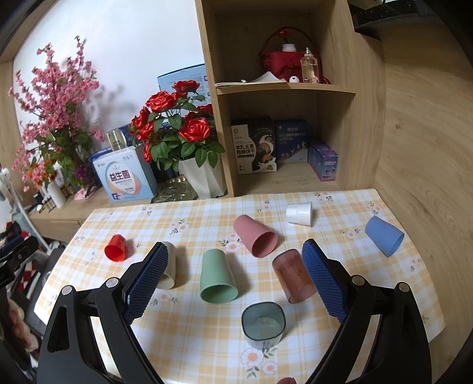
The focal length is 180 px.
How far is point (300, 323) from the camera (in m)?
0.261
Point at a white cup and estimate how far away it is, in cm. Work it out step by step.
Pixel: (298, 214)
Edges: (299, 203), (299, 224)
Size in pixels = 224 − 203 = 21 px
True size ≈ 5.5 cm
Distance = focal length × true size / size in pixels = 180 × 5.5 / 21 = 47.1 cm
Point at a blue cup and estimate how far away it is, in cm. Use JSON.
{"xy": [386, 236], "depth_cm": 31.6}
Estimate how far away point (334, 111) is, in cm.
56.0
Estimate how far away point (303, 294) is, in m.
0.302
